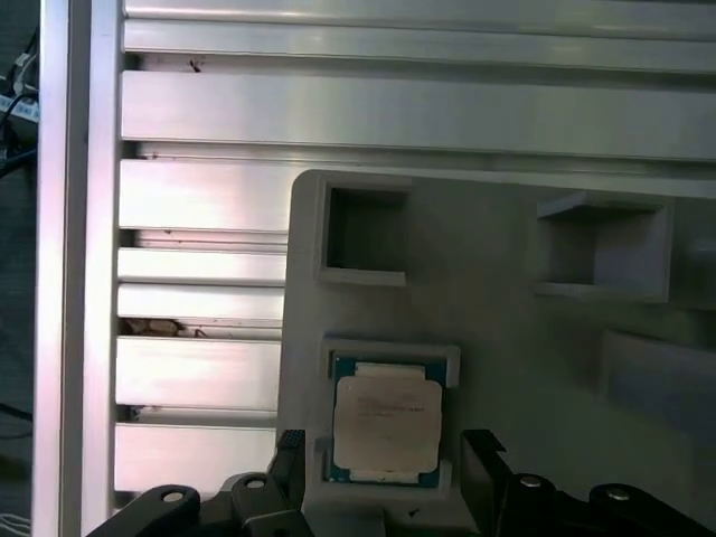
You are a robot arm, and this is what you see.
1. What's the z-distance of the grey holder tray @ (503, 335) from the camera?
approximately 193 mm
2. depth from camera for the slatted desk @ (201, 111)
approximately 197 mm
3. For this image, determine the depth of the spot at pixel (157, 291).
approximately 199 mm
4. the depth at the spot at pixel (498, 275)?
approximately 192 mm
